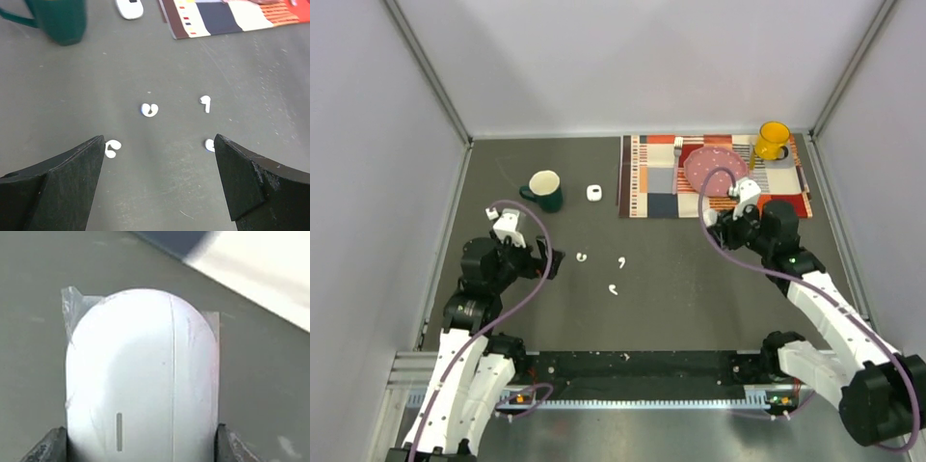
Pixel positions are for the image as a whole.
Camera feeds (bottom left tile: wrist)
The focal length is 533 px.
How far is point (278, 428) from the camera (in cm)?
30.2
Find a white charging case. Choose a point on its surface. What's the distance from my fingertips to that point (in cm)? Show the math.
Where the fingertips would meet: at (146, 442), depth ≈ 14.9 cm
White charging case: at (140, 386), depth ≈ 12.7 cm
Forward = object depth - fingertip depth = 12.7 - 14.9 = -2.2 cm
Right of the fingertips ≈ -0.1 cm
Down from the fingertips ≈ -1.6 cm
Straight-line distance = √(forward² + right² + down²) = √((-2.2)² + (-0.1)² + (-1.6)²) = 2.7 cm
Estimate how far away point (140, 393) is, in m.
0.128
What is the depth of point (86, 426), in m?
0.130
